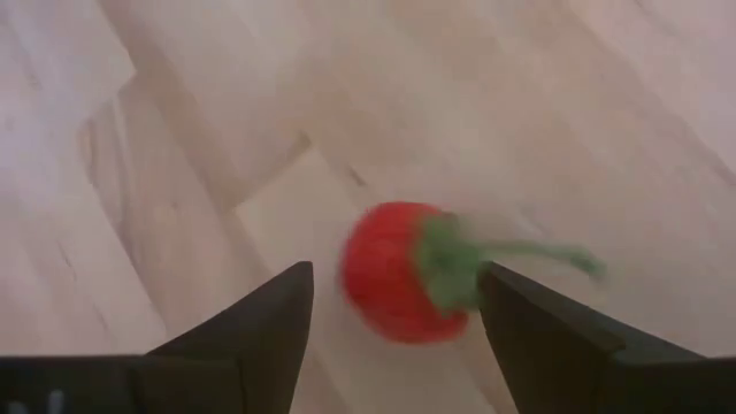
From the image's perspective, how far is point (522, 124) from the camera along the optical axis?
118 mm

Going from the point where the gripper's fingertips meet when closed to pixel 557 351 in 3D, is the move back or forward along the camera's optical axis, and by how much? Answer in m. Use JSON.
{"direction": "back", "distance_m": 0.039}

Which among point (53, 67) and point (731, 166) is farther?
point (53, 67)

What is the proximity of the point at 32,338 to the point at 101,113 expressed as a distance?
0.11 metres

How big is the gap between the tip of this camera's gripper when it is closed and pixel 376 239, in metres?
0.01

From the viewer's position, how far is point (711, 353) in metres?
0.10

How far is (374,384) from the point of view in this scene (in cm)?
12.4

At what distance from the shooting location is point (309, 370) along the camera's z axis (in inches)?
5.13

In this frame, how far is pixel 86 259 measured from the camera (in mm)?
161

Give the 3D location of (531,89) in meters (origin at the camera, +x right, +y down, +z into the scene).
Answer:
(0.053, -0.038, 0.118)

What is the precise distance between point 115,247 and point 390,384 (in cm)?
12.7

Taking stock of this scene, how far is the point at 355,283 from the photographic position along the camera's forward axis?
116mm

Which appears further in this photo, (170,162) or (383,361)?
(170,162)

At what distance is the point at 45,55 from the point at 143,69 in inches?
2.48

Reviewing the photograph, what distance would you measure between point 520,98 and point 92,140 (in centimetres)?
17.9

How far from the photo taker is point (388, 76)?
13.1 centimetres

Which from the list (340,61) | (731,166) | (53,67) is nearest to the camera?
(731,166)

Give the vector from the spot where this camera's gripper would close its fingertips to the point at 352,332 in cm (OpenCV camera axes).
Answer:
(-1.5, 2.4, 1.8)

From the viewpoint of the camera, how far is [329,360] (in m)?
0.13

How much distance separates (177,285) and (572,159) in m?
0.15

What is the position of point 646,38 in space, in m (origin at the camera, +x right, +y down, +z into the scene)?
(0.085, -0.051, 0.110)

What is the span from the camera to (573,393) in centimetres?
6.6

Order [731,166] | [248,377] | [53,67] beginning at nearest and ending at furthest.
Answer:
[248,377], [731,166], [53,67]

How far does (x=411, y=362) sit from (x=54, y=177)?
7.03 inches

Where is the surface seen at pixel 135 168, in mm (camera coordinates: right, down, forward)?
(-98, -18, 158)

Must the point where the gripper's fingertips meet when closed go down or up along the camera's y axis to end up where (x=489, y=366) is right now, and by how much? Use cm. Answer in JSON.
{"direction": "down", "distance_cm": 3.0}
